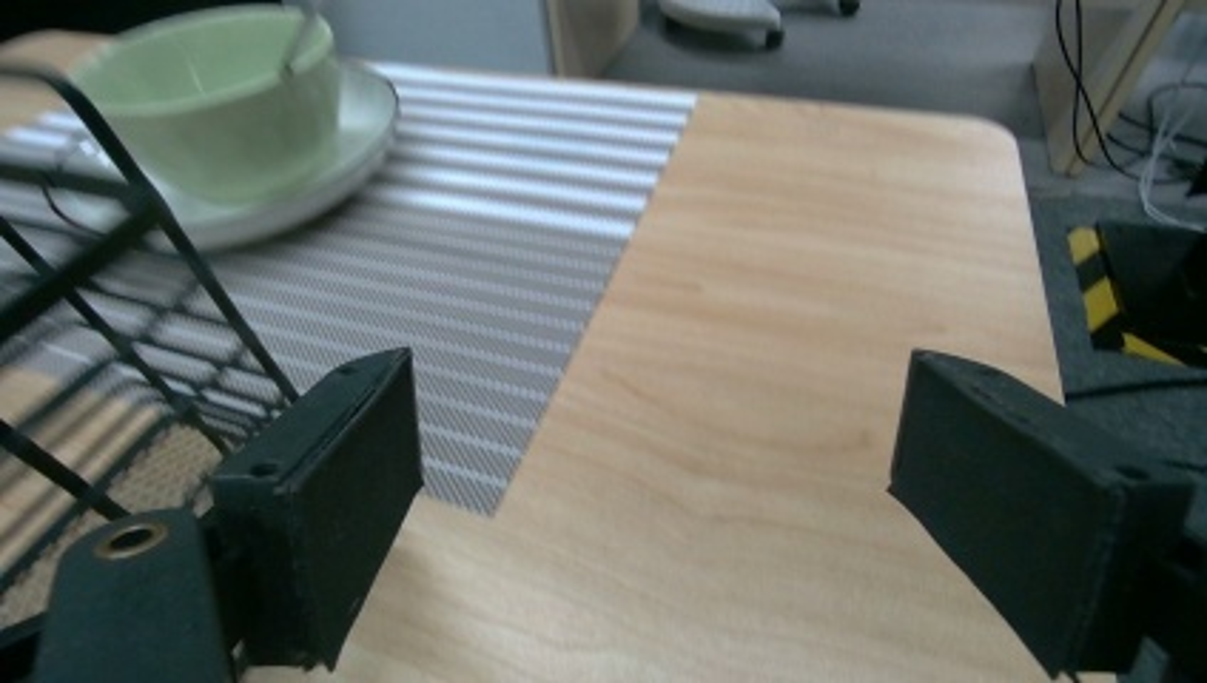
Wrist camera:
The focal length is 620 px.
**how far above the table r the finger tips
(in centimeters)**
9.8 centimeters

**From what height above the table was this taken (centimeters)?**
18.6 centimeters

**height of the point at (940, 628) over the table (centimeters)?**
0.0 centimeters

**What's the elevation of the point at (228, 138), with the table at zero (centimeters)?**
5.4 centimeters

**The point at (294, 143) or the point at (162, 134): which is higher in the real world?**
the point at (162, 134)

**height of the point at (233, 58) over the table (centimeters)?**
5.2 centimeters

